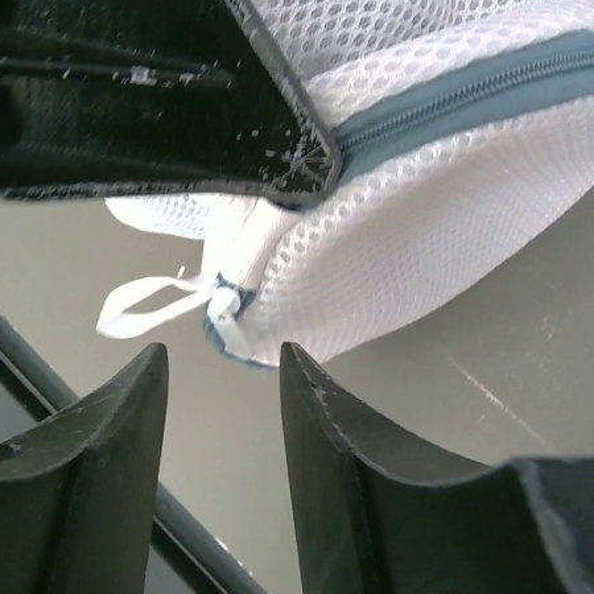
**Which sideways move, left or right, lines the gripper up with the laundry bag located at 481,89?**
Right.

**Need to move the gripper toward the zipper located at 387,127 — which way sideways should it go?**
Right.

